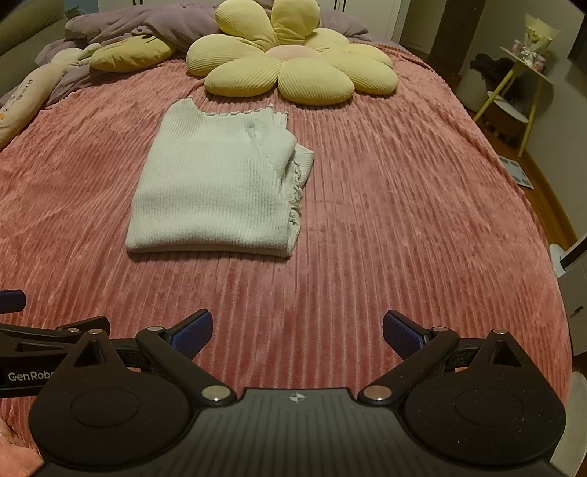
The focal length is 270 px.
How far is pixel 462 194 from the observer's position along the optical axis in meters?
0.383

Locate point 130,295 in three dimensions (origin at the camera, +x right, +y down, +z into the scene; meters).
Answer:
(-0.182, 0.051, 0.255)

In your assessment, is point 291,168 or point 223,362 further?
point 291,168

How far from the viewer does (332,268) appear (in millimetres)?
294

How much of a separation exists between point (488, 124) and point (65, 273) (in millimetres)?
2525

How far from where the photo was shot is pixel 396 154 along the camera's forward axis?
41.0 cm

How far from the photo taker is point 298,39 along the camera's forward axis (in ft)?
1.988

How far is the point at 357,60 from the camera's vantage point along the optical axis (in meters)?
0.517

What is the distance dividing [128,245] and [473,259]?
1.410 feet

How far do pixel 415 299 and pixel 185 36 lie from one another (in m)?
0.860

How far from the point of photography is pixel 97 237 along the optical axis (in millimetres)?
286

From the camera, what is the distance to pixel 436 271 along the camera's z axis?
294 millimetres

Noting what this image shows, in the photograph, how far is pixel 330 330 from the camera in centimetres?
25.7

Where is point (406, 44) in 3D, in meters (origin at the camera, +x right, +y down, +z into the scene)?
(1.520, -2.836, 2.786)

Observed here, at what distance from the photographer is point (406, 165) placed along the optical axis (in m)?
0.398

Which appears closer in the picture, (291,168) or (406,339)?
(406,339)

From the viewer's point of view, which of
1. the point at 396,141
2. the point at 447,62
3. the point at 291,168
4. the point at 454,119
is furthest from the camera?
the point at 447,62

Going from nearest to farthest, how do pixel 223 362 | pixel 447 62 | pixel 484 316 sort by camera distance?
pixel 223 362 < pixel 484 316 < pixel 447 62

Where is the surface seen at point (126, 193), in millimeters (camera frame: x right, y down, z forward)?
(-245, -78, 333)

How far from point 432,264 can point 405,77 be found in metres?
0.635

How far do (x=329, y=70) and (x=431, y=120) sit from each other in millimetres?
241

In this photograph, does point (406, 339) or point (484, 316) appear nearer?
point (406, 339)

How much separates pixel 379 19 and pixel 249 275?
2211 millimetres
